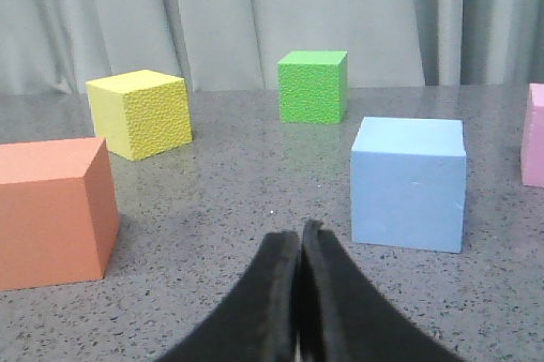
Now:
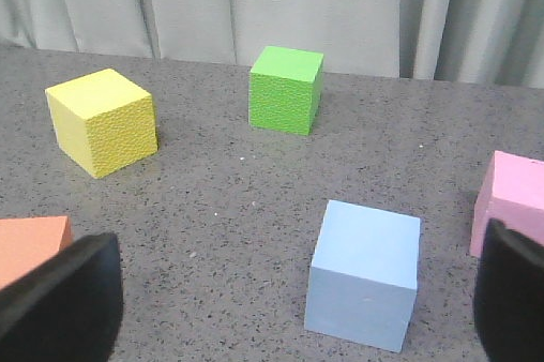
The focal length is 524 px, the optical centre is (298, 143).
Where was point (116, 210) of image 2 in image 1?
[152, 178]
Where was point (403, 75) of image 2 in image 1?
[429, 84]
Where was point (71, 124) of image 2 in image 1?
[109, 107]
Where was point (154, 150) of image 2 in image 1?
[189, 140]
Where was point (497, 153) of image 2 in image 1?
[533, 86]
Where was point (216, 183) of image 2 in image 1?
[251, 157]
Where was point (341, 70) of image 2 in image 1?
[366, 84]
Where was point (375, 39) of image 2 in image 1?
[396, 48]
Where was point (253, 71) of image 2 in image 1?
[280, 63]
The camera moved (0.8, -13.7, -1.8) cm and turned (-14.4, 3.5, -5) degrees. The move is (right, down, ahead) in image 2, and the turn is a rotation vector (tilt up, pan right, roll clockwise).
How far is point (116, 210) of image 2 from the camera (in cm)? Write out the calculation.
In image 1: (152, 178)
Lens distortion: small
Corrected for the turn = (152, 178) rotated by (14.4, -3.5, 5) degrees = (117, 30)
Parallax in y = 30 - 210 = -180 px
Pixels from centre = 30 - 143 = -113 px
Depth = (focal length * move down - pixels from centre * move ahead) / parallax = (524 * (-13.7) - (-113) * (-1.8)) / (-180) = (-7178.8 - 203.4) / (-180) = -7382.2 / (-180) = 41.0 cm
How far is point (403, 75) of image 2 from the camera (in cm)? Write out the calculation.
In image 1: (429, 84)
Lens distortion: small
Corrected for the turn = (429, 84) rotated by (14.4, -3.5, 5) degrees = (413, -43)
Parallax in y = -43 - 75 = -118 px
Pixels from centre = -43 - 143 = -186 px
Depth = (focal length * move down - pixels from centre * move ahead) / parallax = (524 * (-13.7) - (-186) * (-1.8)) / (-118) = (-7178.8 - 334.8) / (-118) = -7513.6 / (-118) = 63.7 cm
